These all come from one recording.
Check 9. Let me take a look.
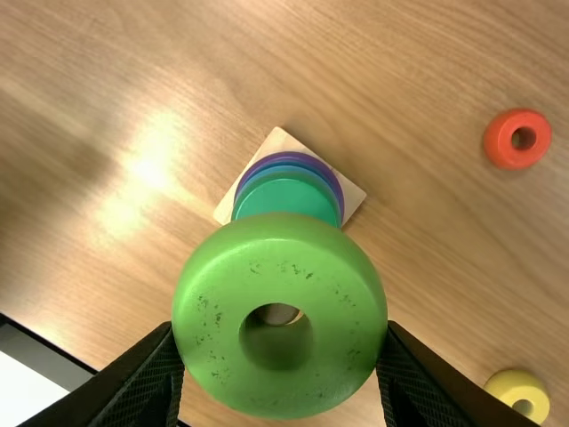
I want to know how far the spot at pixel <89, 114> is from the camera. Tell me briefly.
It's roughly 269 millimeters from the lens.

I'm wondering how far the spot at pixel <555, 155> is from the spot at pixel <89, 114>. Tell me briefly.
The distance is about 362 millimeters.

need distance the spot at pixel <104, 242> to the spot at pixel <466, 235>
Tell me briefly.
About 298 millimeters, straight-line.

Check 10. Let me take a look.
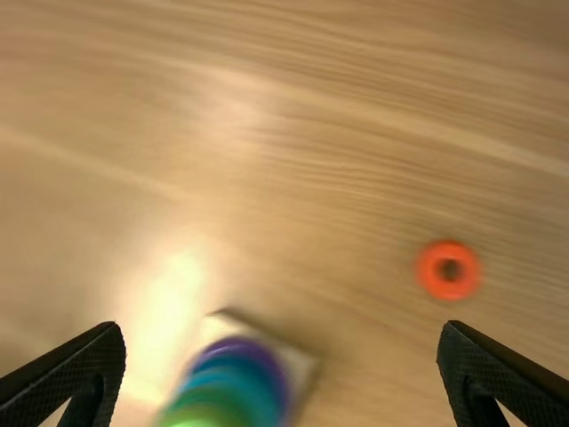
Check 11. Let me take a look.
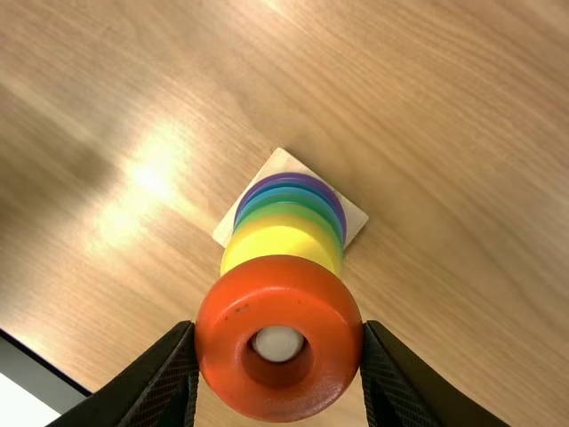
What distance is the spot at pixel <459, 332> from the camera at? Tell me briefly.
Its depth is about 278 millimeters.

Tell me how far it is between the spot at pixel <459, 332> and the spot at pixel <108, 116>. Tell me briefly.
approx 328 millimeters

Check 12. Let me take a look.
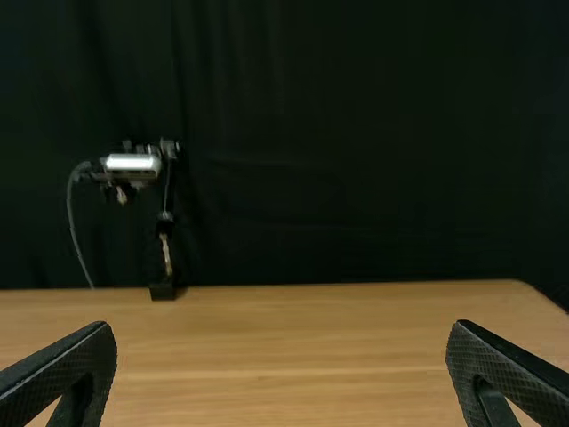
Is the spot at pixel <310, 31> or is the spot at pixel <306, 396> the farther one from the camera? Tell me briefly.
My answer is the spot at pixel <310, 31>.

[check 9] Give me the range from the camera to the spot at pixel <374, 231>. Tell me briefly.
That's 278 millimeters.

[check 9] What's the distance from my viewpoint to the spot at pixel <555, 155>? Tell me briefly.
The depth is 262 millimeters.

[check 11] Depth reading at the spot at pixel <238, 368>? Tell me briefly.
That's 88 millimeters.

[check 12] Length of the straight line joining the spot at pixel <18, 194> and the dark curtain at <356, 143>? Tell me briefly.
Just about 707 millimeters.

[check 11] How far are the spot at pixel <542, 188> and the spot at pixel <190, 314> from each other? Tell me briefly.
Roughly 295 millimeters.

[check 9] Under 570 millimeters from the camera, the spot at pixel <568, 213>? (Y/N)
Y

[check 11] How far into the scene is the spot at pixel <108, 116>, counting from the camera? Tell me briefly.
It's 267 millimeters away.

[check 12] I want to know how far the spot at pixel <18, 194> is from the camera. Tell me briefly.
I'd estimate 715 millimeters.

